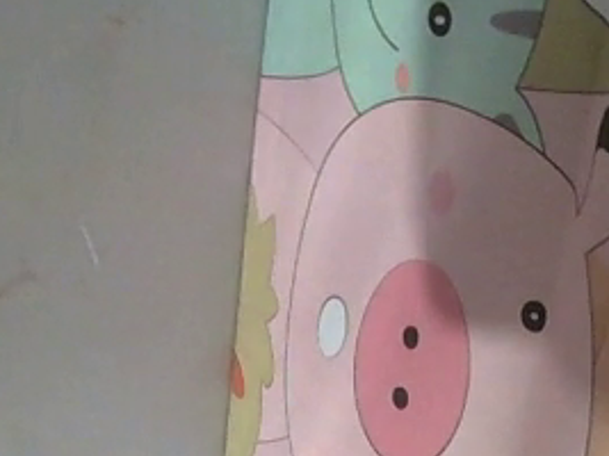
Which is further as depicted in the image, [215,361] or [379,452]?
[215,361]

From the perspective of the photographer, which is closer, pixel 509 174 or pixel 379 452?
pixel 509 174

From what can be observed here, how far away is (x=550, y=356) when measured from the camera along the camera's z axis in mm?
95

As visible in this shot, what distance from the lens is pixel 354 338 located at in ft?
0.41

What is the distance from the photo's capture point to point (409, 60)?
111 millimetres

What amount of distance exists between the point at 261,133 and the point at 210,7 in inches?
0.77

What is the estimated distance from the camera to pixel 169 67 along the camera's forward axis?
0.13m

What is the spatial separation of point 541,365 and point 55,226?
0.224 ft

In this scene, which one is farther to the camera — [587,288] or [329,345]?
[329,345]

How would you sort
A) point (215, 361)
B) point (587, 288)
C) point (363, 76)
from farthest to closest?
point (215, 361), point (363, 76), point (587, 288)

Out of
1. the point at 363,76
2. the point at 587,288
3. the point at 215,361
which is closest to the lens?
the point at 587,288

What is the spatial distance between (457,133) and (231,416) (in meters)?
0.07

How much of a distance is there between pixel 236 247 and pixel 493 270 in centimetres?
5.4

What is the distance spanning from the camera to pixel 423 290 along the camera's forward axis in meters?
0.11

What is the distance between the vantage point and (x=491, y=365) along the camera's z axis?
0.10 meters

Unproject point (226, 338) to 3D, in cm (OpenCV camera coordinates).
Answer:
(-1.2, 1.8, 14.9)

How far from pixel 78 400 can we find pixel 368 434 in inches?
1.75

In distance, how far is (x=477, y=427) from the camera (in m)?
0.10

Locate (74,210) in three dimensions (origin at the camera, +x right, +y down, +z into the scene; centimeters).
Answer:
(-3.1, -0.2, 12.7)

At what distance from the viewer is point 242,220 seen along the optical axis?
0.14 meters

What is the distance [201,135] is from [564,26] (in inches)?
2.40

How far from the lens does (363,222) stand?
0.12 m

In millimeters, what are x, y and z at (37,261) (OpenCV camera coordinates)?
(-36, 5, 126)
